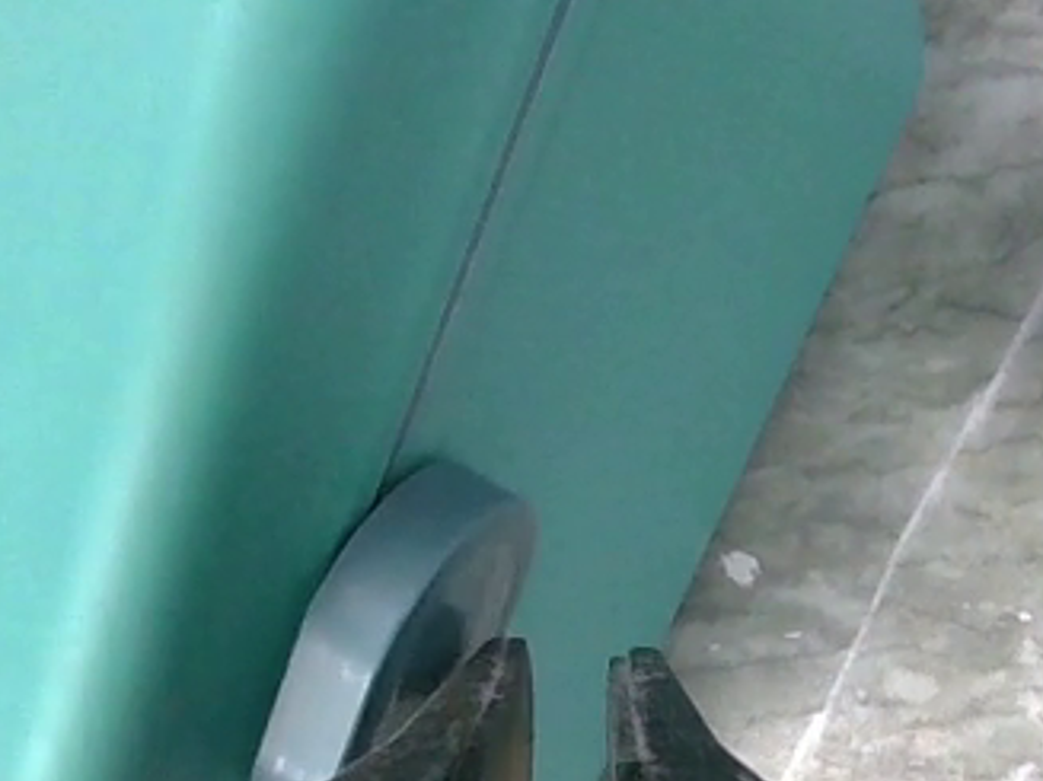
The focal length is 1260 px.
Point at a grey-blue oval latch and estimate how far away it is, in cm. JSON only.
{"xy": [419, 588], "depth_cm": 12.8}
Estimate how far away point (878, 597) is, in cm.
23.9
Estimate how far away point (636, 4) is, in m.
0.131
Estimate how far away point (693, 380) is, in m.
0.199
